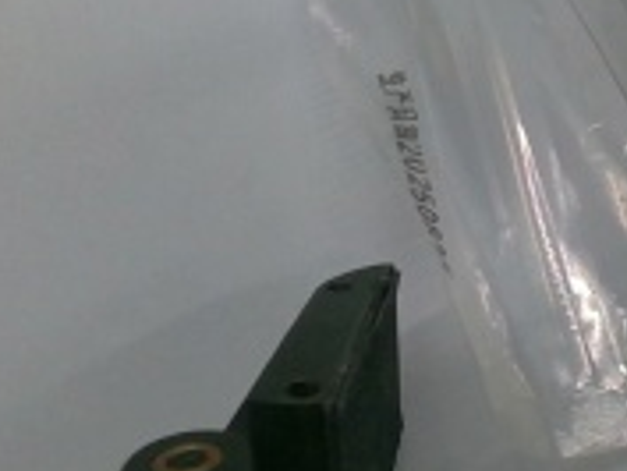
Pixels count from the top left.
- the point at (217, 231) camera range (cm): 12.7
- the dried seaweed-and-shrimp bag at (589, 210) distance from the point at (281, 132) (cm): 5.4
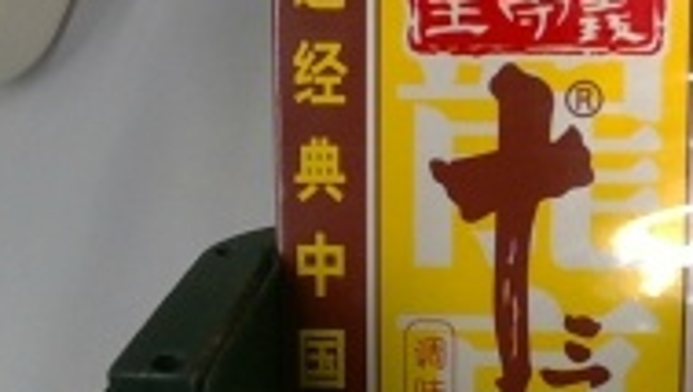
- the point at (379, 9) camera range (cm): 8.1
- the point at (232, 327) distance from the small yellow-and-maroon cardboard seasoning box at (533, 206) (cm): 3.2
